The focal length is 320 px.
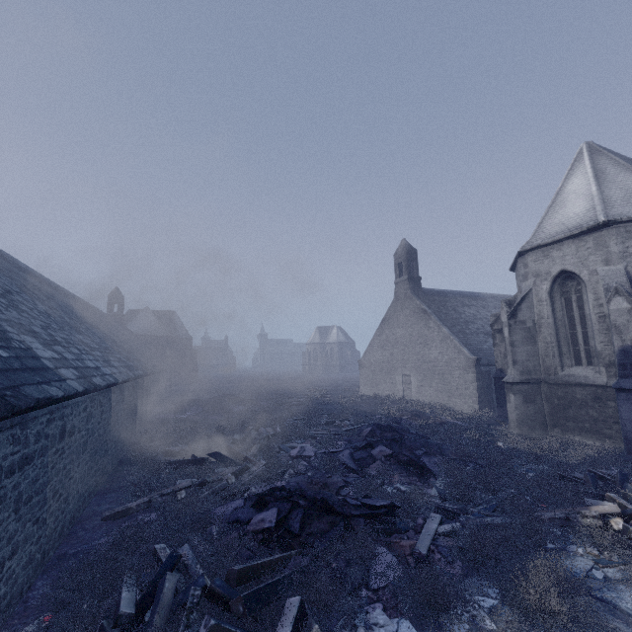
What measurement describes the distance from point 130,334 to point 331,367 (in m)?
48.8

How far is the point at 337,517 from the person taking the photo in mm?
5750

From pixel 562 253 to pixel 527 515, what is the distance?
9.70 metres

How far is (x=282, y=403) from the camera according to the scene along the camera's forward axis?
23703 mm

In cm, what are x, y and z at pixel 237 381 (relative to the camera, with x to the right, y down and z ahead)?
(-1376, 1151, 5538)

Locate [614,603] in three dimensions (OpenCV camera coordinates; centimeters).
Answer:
(393, 379, 416)

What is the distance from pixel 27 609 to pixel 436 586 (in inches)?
224

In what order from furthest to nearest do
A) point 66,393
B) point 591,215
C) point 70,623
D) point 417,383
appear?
point 417,383 → point 591,215 → point 66,393 → point 70,623

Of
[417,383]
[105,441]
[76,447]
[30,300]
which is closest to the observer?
[76,447]

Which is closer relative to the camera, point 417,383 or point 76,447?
point 76,447

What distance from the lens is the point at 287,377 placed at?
6425cm

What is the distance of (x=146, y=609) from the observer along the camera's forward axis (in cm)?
403

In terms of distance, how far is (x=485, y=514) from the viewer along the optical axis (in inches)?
249

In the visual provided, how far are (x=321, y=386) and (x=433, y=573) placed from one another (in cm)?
3637

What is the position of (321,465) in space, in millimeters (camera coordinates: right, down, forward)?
(160, 4416, 9328)

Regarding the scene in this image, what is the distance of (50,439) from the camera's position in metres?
5.41

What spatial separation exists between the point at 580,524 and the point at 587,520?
204 mm

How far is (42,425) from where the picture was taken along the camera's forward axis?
16.7 ft

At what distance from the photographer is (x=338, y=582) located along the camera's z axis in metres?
4.45

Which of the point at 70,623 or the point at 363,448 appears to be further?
the point at 363,448

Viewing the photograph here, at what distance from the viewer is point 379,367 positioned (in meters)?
28.0

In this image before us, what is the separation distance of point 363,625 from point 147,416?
61.9 ft

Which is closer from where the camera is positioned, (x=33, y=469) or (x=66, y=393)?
(x=33, y=469)
